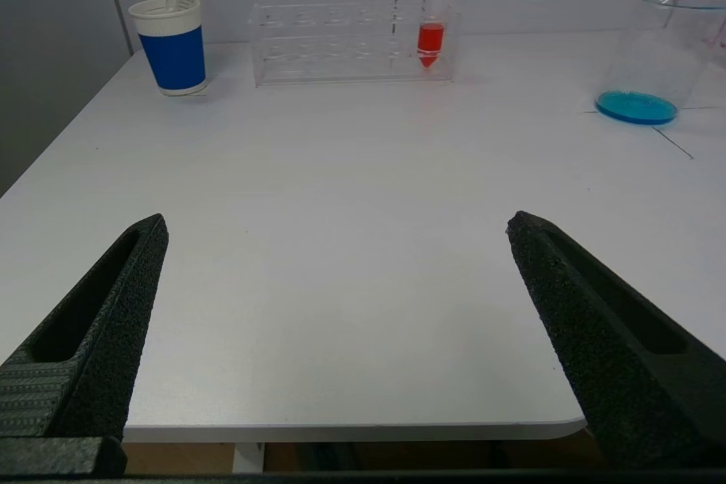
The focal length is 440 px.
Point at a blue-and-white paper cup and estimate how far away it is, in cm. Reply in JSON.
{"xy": [168, 24], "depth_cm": 46.3}
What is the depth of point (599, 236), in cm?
29.9
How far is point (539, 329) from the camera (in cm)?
24.4
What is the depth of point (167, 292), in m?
0.280
